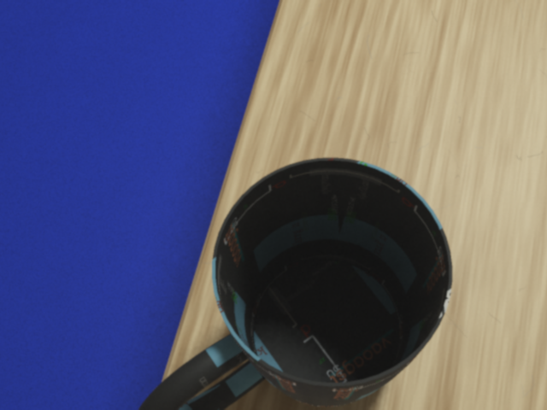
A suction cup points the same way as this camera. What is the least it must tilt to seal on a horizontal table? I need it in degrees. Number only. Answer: 24
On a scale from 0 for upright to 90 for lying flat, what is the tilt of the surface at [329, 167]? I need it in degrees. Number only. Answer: 1
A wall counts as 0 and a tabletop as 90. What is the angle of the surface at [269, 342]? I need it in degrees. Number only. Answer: 90
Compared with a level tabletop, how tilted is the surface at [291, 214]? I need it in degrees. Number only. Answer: 86
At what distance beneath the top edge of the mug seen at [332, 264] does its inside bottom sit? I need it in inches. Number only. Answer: 3.3
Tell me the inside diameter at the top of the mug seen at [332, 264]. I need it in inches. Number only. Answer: 2.9
